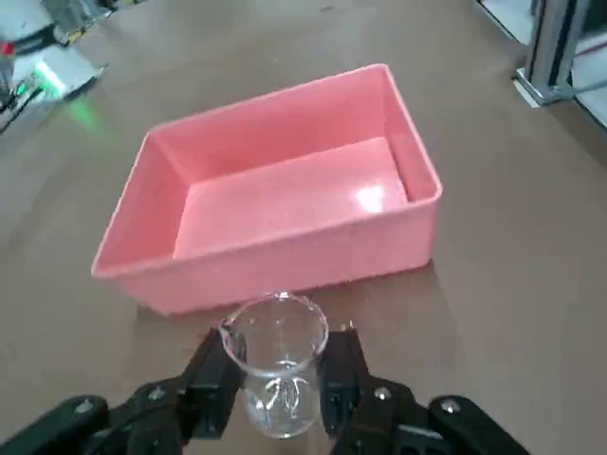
Determine whether the point at (513, 69) or the point at (529, 142) is closer to the camera.
[A] the point at (529, 142)
[B] the point at (513, 69)
Answer: A
Determine whether the point at (229, 191) or the point at (30, 388) is closer to the camera.
[A] the point at (229, 191)
[B] the point at (30, 388)
Answer: B
Determine whether the point at (558, 439) or the point at (257, 272) is closer to the camera.
[A] the point at (558, 439)
[B] the point at (257, 272)
Answer: A
What's the spatial distance between the point at (257, 272) and the point at (529, 142)?
[A] 0.941 metres
[B] 0.358 metres
[C] 1.525 metres
[D] 0.580 metres
Answer: B
What's the as-the-crow-flies distance from the point at (513, 69) to the point at (558, 439)?
[A] 0.496 metres
[B] 0.728 metres
Answer: A
Along the viewing direction, how far away is the point at (134, 388)?
[A] 0.366 metres
[B] 0.516 metres
Answer: A
What distance separates the point at (229, 191) from the point at (134, 388)?
[A] 0.129 metres
[B] 0.272 metres
Answer: B
